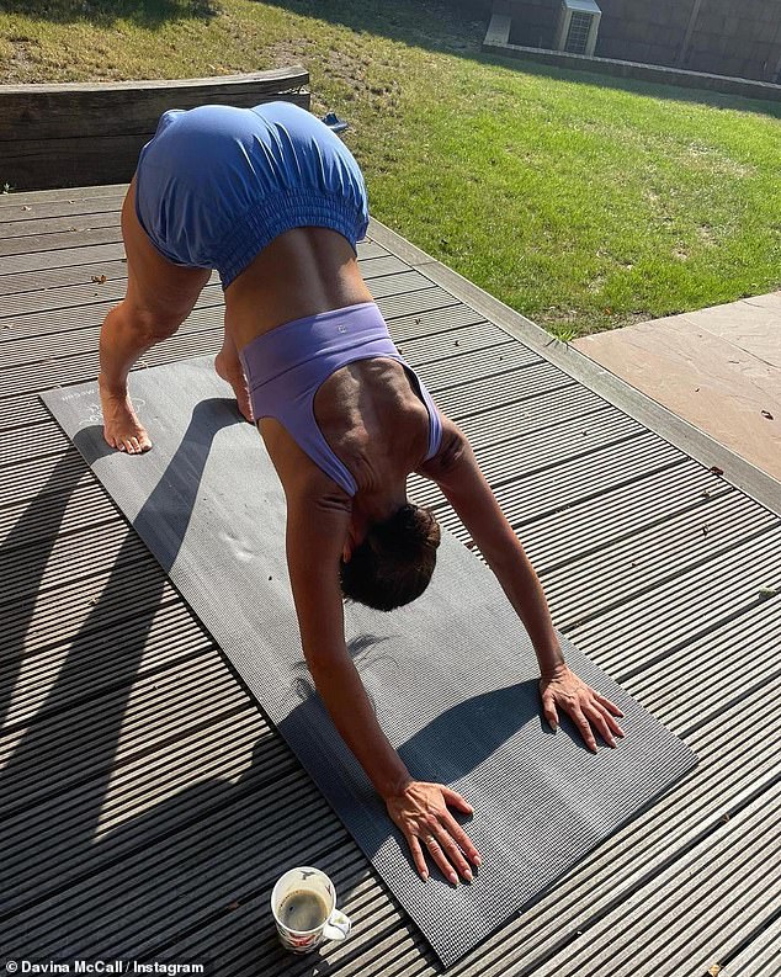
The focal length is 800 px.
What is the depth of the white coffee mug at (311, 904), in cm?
164.0
